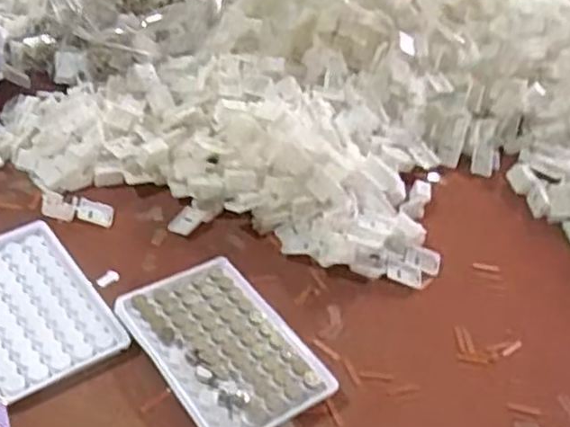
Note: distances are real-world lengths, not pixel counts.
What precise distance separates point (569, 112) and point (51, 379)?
570 mm

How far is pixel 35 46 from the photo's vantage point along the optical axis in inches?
24.83

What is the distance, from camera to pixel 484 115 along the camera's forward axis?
718mm

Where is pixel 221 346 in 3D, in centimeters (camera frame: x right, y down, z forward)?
(-4.3, 8.8, 42.7)

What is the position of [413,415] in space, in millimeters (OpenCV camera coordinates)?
(84, 136, 450)

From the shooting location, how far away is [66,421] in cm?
37.6

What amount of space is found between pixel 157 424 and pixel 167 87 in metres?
0.32

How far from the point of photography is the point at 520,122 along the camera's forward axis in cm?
72.2

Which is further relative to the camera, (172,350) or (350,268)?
(350,268)

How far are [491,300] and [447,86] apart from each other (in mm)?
245

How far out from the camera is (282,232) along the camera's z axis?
547mm

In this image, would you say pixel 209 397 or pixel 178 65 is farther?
pixel 178 65

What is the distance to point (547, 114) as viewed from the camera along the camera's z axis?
28.09 inches

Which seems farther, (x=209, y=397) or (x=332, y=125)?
(x=332, y=125)

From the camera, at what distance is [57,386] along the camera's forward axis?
1.273 ft

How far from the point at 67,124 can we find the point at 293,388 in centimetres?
29.9

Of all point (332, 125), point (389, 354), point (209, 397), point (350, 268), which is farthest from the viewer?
point (332, 125)

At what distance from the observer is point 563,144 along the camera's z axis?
2.364ft

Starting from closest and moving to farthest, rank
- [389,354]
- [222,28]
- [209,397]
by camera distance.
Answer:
[209,397] < [389,354] < [222,28]

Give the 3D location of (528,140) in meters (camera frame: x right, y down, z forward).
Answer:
(0.239, -0.071, 0.727)

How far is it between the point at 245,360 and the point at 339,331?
90 millimetres

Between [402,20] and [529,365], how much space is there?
1.208ft

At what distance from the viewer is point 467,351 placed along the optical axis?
1.647 ft
